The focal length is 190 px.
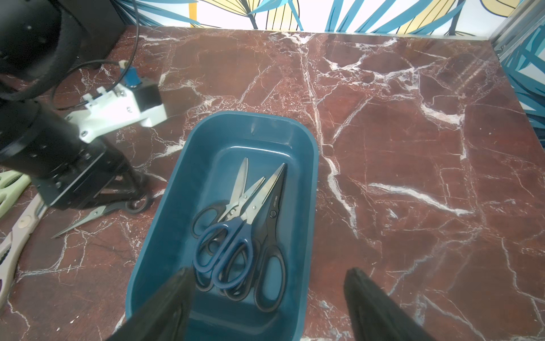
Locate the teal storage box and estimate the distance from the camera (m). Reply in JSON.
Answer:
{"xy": [253, 117], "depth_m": 0.256}

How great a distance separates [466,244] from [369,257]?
0.12m

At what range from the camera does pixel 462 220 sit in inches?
9.85

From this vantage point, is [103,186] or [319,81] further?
[319,81]

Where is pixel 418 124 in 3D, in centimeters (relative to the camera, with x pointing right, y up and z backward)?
(24.8, 6.7, -31.4)

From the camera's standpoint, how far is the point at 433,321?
20.9 cm

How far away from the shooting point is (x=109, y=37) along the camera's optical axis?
1.396 ft

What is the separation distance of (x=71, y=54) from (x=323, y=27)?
47.0cm

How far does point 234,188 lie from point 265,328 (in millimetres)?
158

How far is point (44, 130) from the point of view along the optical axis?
0.530ft

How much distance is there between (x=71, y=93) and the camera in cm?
38.5

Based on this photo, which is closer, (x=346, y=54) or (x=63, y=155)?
(x=63, y=155)

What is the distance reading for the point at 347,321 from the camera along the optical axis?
213 millimetres

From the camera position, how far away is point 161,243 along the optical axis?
211 millimetres

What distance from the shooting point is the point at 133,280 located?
7.10 inches

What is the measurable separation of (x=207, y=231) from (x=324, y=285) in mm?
153

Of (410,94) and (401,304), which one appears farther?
(410,94)

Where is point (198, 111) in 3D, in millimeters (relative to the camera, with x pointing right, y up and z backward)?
(-126, 96, -349)
